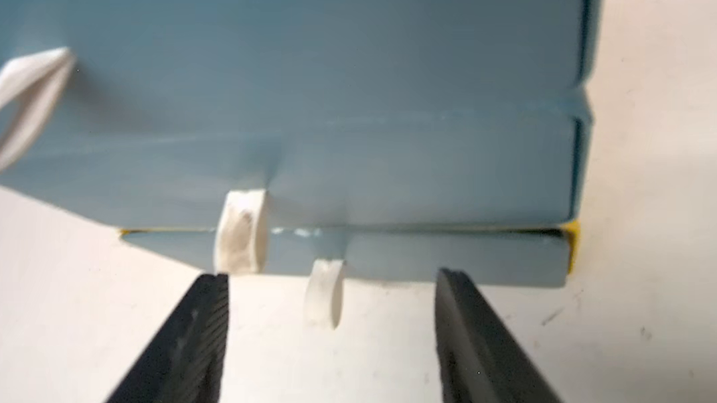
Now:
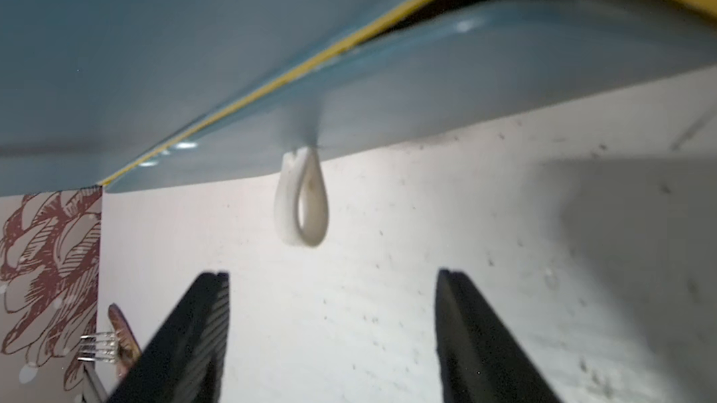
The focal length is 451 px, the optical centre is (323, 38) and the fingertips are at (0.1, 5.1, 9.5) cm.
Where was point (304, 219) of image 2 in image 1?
[331, 310]
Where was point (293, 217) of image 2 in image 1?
[327, 305]
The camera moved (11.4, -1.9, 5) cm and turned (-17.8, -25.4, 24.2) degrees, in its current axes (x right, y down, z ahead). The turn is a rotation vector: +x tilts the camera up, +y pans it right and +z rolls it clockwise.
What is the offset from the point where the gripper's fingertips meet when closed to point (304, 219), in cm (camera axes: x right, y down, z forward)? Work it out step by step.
In image 1: (331, 310)
Lens distortion: small
Without the rotation = (331, 310) rotated by (17.8, 25.4, -24.2) degrees = (619, 104)
Parallax in x = 619 − 304 = 315 px
Pixels from centre = 619 − 323 = 296 px
Depth = (focal length × move right − pixels from centre × move ahead) / parallax = (451 × 11.4 − 296 × 5) / 315 = (5141.4 − 1480) / 315 = 3661.4 / 315 = 11.6 cm
Right of the camera ≈ -0.5 cm
Down from the camera ≈ 4.4 cm
From the fingertips = (right, down, depth) − fingertips = (-0.5, 4.4, 11.6) − (0.1, 5.1, 9.5) = (-0.6, -0.7, 2.1) cm
Between the fingers? no
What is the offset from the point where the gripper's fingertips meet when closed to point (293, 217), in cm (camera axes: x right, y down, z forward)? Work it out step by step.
In image 1: (327, 305)
Lens distortion: small
Without the rotation = (327, 305) rotated by (17.8, 25.4, -24.2) degrees = (612, 100)
Parallax in x = 612 − 293 = 319 px
Pixels from centre = 612 − 323 = 289 px
Depth = (focal length × move right − pixels from centre × move ahead) / parallax = (451 × 11.4 − 289 × 5) / 319 = (5141.4 − 1445) / 319 = 3696.4 / 319 = 11.6 cm
Right of the camera ≈ -0.8 cm
Down from the camera ≈ 4.3 cm
From the fingertips = (right, down, depth) − fingertips = (-0.8, 4.3, 11.6) − (0.1, 5.1, 9.5) = (-0.9, -0.8, 2.1) cm
Between the fingers? no
